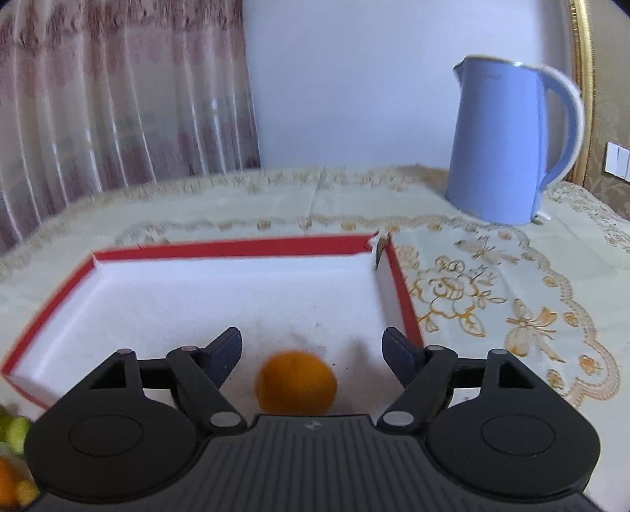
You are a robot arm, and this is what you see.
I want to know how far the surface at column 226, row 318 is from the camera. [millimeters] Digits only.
224
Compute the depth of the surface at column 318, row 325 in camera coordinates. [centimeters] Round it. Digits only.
21
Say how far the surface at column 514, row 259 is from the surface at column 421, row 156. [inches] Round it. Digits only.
30
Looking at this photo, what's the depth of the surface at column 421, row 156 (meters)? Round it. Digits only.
0.93
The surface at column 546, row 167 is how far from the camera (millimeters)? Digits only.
294
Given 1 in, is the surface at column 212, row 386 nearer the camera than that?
no
